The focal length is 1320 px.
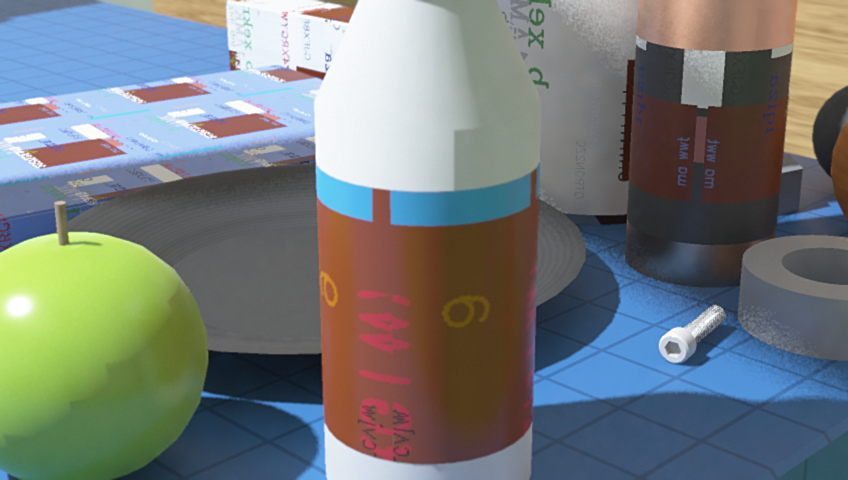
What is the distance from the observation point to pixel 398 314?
28.7cm

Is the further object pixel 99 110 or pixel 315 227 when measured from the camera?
pixel 99 110

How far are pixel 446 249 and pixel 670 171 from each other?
16.8 centimetres

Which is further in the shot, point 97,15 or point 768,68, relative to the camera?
point 97,15

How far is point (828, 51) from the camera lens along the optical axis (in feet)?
3.022

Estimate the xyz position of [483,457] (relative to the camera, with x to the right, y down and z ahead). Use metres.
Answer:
(0.014, 0.050, 0.301)

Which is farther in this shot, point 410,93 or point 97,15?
point 97,15

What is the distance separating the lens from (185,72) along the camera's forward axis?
0.743 metres

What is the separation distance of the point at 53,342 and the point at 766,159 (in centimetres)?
24.2

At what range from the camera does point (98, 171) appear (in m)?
0.516

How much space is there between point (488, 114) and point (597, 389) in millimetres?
119

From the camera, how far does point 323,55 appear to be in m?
0.672

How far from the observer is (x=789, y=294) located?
0.385 metres

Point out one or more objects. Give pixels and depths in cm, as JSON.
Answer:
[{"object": "bolt", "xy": [689, 336], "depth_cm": 38.1}]

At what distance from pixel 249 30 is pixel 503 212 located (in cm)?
45.4

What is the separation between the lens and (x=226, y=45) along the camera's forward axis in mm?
813

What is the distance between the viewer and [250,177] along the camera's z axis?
19.84 inches

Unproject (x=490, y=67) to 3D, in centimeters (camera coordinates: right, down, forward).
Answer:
(1.4, -3.6, 27.7)
